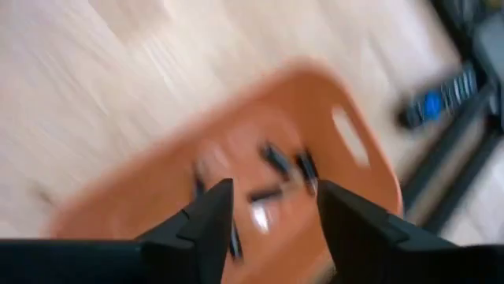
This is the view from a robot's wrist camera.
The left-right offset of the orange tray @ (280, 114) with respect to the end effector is 1.6 cm to the right.
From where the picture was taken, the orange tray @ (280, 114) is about 24.2 cm away.
